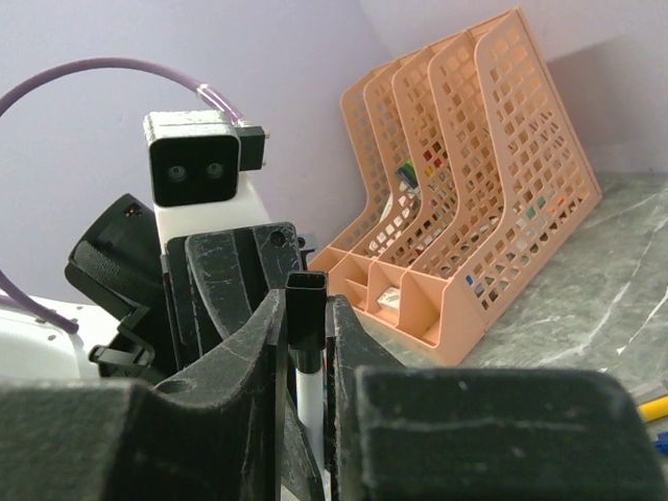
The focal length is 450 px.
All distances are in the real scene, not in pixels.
measured distance the spot at column 270, row 186 to the spot at column 379, row 194: 19.4 centimeters
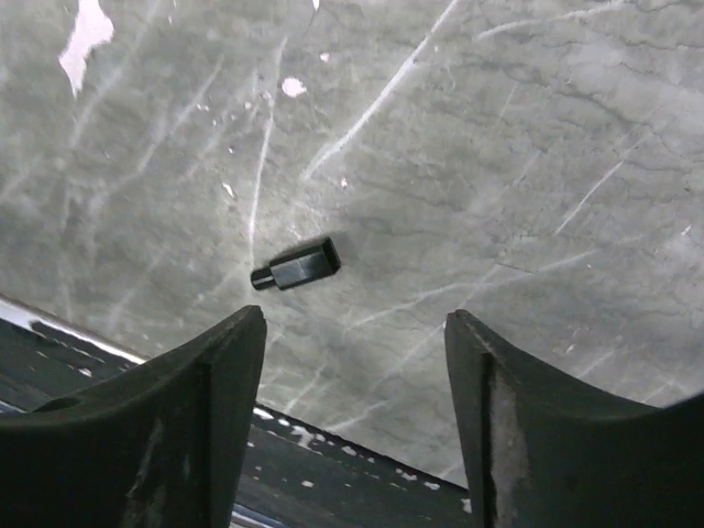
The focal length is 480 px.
measured distance the spot at column 572, row 307 to the spot at column 624, row 45: 8.9 centimeters
